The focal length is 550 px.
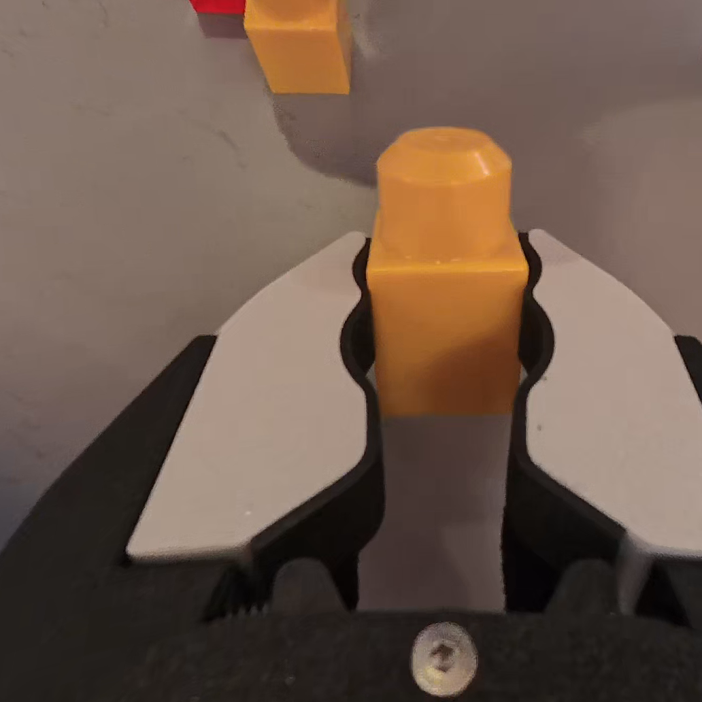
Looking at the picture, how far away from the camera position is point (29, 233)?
0.732 ft

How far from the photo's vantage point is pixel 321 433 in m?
0.08

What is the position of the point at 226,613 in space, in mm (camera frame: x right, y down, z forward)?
(-12, 28, 69)

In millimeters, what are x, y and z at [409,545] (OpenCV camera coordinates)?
(22, 62, 189)

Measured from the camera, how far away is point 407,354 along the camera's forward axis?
0.11 meters

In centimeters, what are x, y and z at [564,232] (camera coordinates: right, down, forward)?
(8.4, -4.6, 19.6)

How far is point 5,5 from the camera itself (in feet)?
0.79

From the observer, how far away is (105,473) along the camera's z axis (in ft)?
0.26

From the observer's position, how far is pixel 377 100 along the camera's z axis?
21.4 centimetres

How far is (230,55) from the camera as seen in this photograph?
0.23 meters

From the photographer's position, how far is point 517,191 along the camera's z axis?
0.20 m

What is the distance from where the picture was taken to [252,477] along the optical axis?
7.6 centimetres

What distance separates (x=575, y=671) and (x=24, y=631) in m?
0.05
